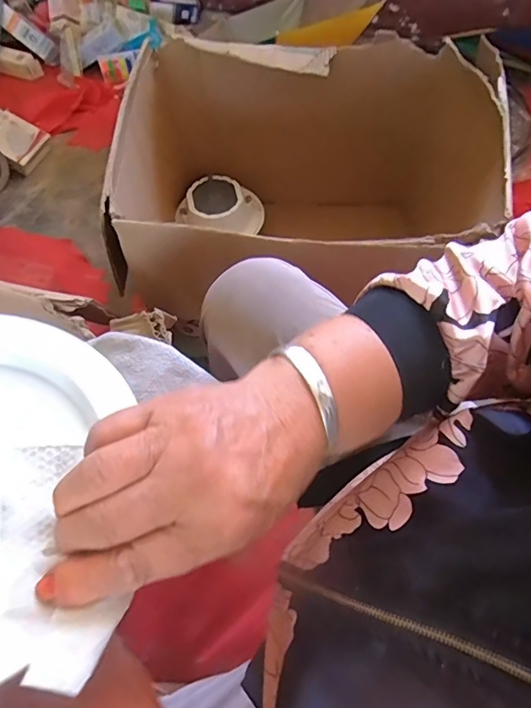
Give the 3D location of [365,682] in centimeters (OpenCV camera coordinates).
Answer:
(4.7, 15.5, 23.0)

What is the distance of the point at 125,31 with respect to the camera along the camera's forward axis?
4.386ft

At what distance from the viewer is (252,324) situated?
438mm

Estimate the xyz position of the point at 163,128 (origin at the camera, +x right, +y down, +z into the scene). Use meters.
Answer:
(-0.187, -0.416, 0.899)

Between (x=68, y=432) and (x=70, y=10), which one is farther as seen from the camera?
(x=70, y=10)

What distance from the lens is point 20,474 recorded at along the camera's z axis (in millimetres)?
233

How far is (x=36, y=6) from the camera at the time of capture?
4.563 feet

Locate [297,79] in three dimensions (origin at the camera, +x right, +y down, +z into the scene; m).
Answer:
(0.056, -0.481, 0.857)

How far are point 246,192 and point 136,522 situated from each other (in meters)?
0.930

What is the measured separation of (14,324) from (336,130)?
826 mm

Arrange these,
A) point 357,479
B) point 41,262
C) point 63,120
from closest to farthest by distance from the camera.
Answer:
point 357,479
point 41,262
point 63,120

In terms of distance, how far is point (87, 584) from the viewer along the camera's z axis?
0.197 m

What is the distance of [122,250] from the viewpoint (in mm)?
646

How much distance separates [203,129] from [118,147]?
0.277 meters

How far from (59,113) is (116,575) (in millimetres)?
1397

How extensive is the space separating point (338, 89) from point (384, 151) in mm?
149

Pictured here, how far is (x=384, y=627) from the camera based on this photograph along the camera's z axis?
23.9 centimetres

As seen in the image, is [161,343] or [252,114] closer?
[161,343]

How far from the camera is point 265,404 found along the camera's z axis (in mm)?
235

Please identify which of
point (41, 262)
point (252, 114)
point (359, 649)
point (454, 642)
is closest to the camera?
point (454, 642)

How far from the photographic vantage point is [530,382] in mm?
288

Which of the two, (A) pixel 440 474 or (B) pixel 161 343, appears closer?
(A) pixel 440 474

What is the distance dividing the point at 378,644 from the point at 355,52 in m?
0.891
